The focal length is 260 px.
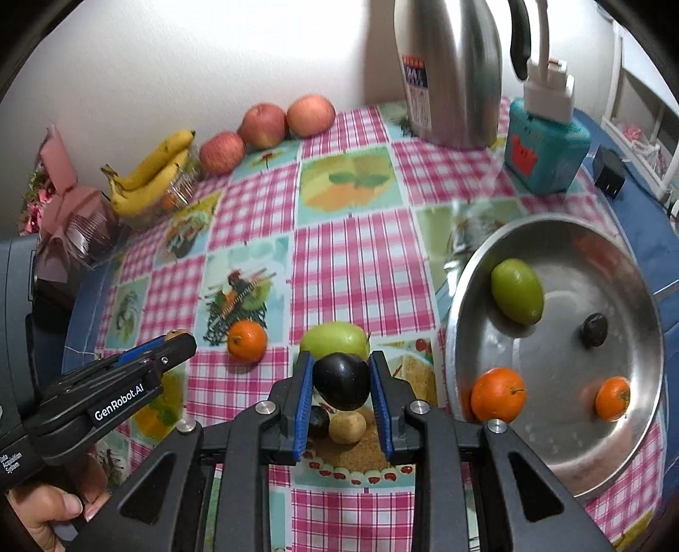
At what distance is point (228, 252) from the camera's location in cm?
28.7

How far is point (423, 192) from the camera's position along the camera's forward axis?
9.68 inches

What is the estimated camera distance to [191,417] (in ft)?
0.702

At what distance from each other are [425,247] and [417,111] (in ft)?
0.603

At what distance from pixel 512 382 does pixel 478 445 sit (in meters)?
0.099

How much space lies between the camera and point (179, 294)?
0.287 m

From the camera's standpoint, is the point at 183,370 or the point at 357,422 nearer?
the point at 357,422

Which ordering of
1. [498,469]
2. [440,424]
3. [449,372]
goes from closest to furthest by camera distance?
[498,469], [440,424], [449,372]

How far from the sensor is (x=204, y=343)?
0.805ft

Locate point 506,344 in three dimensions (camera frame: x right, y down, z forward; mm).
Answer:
(130, 40, 169)

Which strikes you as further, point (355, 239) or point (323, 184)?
point (323, 184)

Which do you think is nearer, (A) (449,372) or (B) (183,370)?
(A) (449,372)

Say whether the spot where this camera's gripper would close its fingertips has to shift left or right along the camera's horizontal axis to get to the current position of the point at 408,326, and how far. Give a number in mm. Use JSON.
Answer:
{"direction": "right", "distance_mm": 53}

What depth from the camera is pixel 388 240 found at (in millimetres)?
234

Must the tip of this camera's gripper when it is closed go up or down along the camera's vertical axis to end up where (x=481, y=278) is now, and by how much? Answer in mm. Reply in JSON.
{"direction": "up", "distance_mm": 46}

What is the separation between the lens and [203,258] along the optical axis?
0.297 meters

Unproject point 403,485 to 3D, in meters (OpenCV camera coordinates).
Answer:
(0.048, 0.142, 0.147)

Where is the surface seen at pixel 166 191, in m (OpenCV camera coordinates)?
(-0.278, -0.163, 0.333)

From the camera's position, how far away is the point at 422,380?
0.178 meters

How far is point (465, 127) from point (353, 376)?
0.299 meters

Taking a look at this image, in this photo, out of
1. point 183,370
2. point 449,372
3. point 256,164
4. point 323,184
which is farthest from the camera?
point 256,164

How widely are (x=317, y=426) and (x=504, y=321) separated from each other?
0.538 ft

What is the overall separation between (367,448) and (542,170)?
0.299 metres

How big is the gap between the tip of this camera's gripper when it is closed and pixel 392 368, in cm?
7.4

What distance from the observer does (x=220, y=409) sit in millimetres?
211

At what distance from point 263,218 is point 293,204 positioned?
0.039 meters

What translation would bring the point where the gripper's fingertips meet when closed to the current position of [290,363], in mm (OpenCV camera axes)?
(-41, 24, 82)
